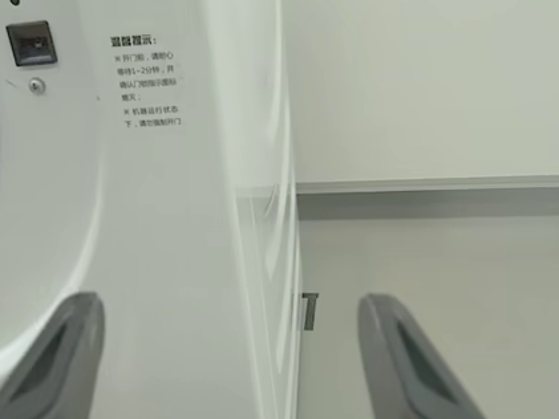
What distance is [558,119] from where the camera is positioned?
3.306ft

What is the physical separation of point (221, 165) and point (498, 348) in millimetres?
594

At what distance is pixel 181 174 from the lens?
1.129ft

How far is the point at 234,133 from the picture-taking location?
350 millimetres

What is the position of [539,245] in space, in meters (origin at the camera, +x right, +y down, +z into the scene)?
(0.382, 0.058, 1.024)

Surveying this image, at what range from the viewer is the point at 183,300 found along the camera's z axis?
1.248ft

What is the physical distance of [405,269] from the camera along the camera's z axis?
3.245 ft

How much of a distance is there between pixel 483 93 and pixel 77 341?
3.191 ft

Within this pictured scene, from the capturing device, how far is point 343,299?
93.3 centimetres

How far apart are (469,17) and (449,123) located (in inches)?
5.77

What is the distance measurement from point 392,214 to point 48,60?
2.881ft

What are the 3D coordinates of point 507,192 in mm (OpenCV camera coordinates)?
(386, -24, 1194)

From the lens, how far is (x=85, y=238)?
367 mm

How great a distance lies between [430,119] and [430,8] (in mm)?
155

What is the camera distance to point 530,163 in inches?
40.94

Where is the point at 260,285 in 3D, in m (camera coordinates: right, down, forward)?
(-0.015, 0.052, 0.442)

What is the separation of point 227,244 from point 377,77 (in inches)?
26.82

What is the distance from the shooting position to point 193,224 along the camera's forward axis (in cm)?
35.7
